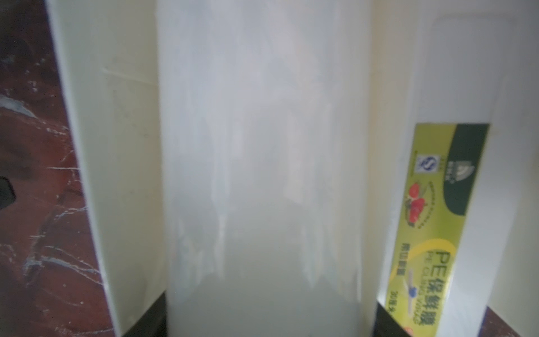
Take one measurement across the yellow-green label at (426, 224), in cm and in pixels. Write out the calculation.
Actual size ≈ 3.0 cm
Opposite edges: (399, 217), (461, 233)
Apparent size = sqrt((461 - 399)^2 + (233 - 217)^2) = 64 px
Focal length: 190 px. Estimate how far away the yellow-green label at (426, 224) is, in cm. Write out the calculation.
Distance = focal length * actual size / apparent size = 190 * 3.0 / 64 = 8.9 cm
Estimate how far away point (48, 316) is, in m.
0.15
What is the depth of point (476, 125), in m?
0.08
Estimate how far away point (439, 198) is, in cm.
8.6
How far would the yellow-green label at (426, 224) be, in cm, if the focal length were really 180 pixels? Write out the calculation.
Distance = focal length * actual size / apparent size = 180 * 3.0 / 64 = 8.4 cm
